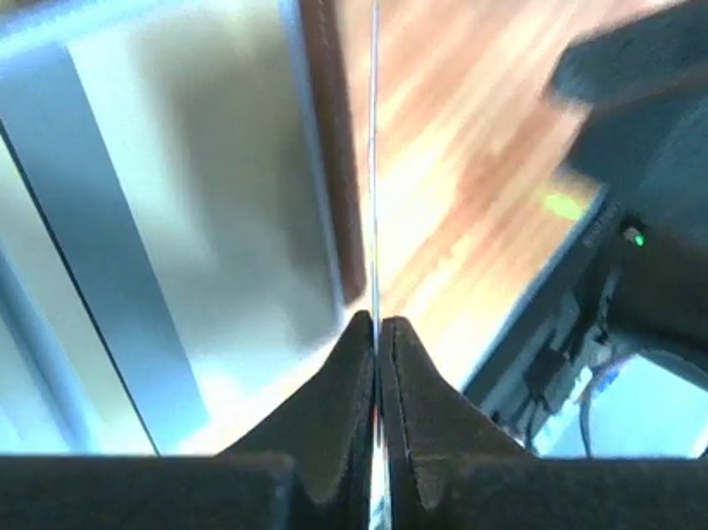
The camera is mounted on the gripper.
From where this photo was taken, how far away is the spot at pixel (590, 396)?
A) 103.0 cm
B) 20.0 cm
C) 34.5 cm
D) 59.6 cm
C) 34.5 cm
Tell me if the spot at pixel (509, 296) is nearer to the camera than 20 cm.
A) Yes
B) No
B) No
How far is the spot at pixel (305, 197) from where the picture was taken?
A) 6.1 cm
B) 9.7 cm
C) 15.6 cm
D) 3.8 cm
C) 15.6 cm
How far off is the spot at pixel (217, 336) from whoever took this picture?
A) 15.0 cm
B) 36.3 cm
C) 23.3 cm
A) 15.0 cm
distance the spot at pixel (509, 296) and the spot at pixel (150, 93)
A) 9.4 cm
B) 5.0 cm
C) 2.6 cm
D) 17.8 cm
D) 17.8 cm
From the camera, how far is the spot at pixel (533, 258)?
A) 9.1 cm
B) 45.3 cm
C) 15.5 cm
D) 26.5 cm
D) 26.5 cm
